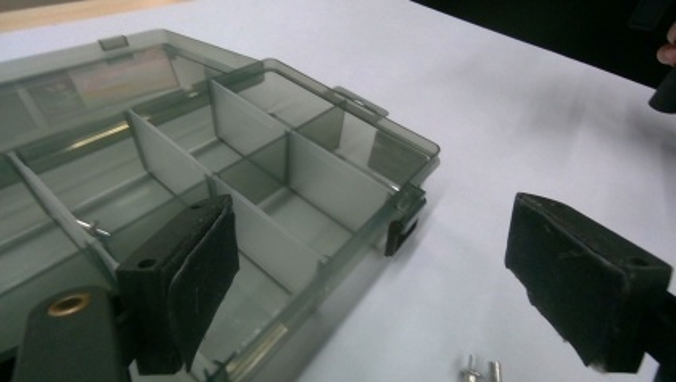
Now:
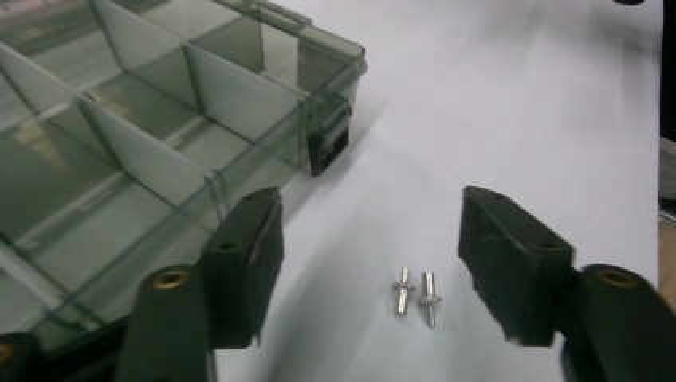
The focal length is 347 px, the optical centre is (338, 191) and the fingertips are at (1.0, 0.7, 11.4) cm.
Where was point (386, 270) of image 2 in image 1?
[453, 355]
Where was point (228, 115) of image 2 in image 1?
[311, 191]
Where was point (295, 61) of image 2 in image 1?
[370, 145]
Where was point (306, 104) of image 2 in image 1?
[395, 197]
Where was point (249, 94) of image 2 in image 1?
[339, 180]
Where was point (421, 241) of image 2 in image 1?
[485, 328]
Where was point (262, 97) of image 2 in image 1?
[351, 184]
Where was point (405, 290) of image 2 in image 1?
[474, 377]
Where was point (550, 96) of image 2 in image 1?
[595, 191]
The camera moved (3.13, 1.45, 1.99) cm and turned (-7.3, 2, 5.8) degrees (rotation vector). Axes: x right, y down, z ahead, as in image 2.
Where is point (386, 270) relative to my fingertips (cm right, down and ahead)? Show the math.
Same point in image 1: (453, 355)
Lens distortion: small
Without the rotation = (453, 355) rotated by (7.3, -2, -5.8) degrees = (447, 291)
Parallax in x = 447 - 386 = 61 px
Pixels from centre = 447 - 338 = 109 px
Depth = (focal length * move right - pixels from centre * move ahead) / parallax = (347 * 3.13 - 109 * 1.99) / 61 = (1086.11 - 216.91) / 61 = 869.2 / 61 = 14.2 cm
Right of the camera = (x - centre x) * depth / focal length = (386 - 338) * 14.2 / 347 = 2.0 cm
Down from the camera = (y - centre y) * depth / focal length = (270 - 191) * 14.2 / 347 = 3.2 cm
Offset = (right, down, depth) - fingertips = (2.0, 3.2, 14.2) - (1.0, 0.7, 11.4) = (1.0, 2.5, 2.8) cm
If I closed now, would that point be between the fingertips? no
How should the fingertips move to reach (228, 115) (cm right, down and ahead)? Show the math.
Same point in image 1: (311, 191)
Lens distortion: small
Without the rotation = (311, 191) rotated by (7.3, -2, -5.8) degrees = (296, 150)
Parallax in x = 296 - 228 = 68 px
Pixels from centre = 296 - 338 = -42 px
Depth = (focal length * move right - pixels from centre * move ahead) / parallax = (347 * 3.13 - (-42) * 1.99) / 68 = (1086.11 - (-83.58)) / 68 = 1169.69 / 68 = 17.2 cm
Right of the camera = (x - centre x) * depth / focal length = (228 - 338) * 17.2 / 347 = -5.5 cm
Down from the camera = (y - centre y) * depth / focal length = (115 - 191) * 17.2 / 347 = -3.8 cm
Offset = (right, down, depth) - fingertips = (-5.5, -3.8, 17.2) - (1.0, 0.7, 11.4) = (-6.5, -4.5, 5.8) cm
If I closed now, would that point be between the fingertips? no
